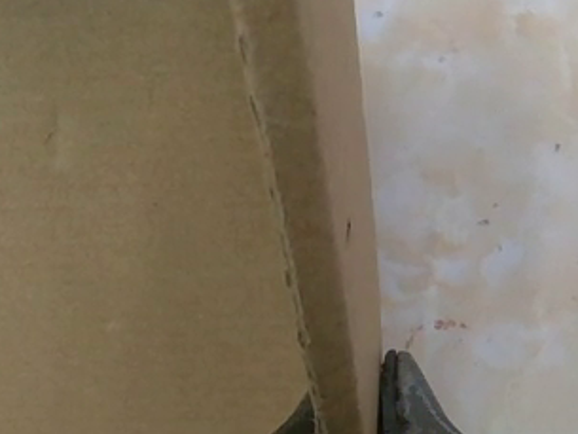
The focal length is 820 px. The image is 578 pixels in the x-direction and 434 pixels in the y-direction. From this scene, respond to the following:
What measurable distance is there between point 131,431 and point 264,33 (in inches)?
4.71

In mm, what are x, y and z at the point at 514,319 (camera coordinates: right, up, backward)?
(57, -26, -201)

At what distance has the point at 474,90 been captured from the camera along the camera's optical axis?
226 millimetres

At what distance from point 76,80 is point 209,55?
22 millimetres

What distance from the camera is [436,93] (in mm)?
228

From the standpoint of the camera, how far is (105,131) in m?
0.14

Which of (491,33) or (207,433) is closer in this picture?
(207,433)

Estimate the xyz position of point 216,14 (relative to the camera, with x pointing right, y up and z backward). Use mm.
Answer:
(-10, 30, -125)

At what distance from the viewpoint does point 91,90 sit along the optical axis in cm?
13.4

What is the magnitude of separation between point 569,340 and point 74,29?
13.5 cm

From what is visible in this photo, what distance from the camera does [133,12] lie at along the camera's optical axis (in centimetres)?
12.7

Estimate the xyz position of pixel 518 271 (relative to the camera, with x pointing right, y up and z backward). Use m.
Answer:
(0.059, -0.014, -0.205)

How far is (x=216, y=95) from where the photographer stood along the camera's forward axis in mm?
131

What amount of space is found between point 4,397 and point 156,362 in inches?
1.27

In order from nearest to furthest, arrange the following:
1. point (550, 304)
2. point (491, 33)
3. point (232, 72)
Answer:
point (232, 72)
point (550, 304)
point (491, 33)

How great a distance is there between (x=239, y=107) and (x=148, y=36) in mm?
17

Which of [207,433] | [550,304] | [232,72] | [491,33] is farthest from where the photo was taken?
[491,33]

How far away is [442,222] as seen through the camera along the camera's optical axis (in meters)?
0.21

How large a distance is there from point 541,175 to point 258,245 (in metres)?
0.10

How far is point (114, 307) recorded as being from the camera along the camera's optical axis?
15.3 cm

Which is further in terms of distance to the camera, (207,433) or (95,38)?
(207,433)

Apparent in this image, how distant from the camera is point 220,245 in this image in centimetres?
14.3

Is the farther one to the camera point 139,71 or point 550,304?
point 550,304
